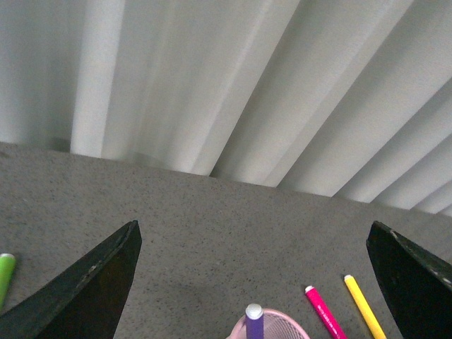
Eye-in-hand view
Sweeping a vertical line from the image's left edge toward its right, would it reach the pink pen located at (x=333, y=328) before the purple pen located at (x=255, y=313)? No
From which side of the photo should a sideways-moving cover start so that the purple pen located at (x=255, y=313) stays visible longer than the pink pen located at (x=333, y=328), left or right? Right
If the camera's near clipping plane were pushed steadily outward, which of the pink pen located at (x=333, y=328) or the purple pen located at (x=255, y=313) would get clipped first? The purple pen
